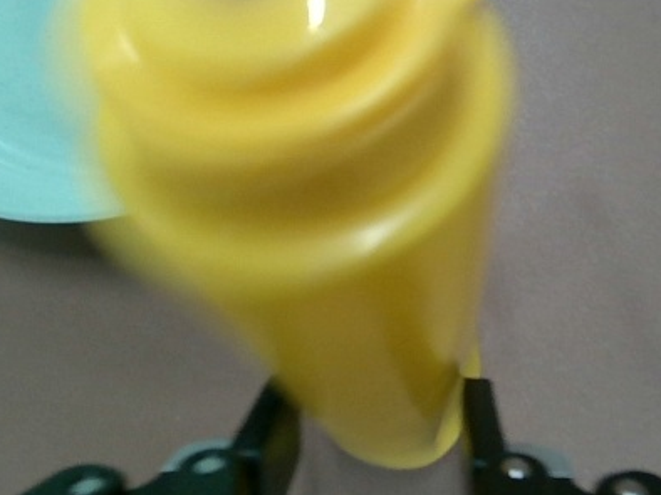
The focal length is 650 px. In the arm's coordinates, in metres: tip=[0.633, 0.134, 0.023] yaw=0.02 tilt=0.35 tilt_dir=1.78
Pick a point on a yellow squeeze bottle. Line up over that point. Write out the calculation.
Yellow squeeze bottle: at (304, 121)
Where the gripper would land: (382, 415)
Gap right in the image ≈ 0.006 m (measured in the arm's xy plane; from this camera angle, the point appears left of the landing spot)
Gap up in the image ≈ 0.042 m
Image right, in the arm's axes = (cos(yaw), sin(yaw)) = (cos(0.02), sin(0.02)) = (1.000, 0.020)
Image up, in the arm's axes = (-sin(yaw), cos(yaw)) = (-0.020, 1.000)
Move = gap right × image right + gap up × image up = 0.006 × (1.000, 0.020) + 0.042 × (-0.020, 1.000) = (0.005, 0.042) m
New position = tip + move = (0.633, 0.134) + (0.005, 0.042) = (0.638, 0.176) m
Distance to move = √(0.005² + 0.042²) = 0.042 m
Already lined up (within 0.02 m)? 0.042 ≥ 0.02, so no
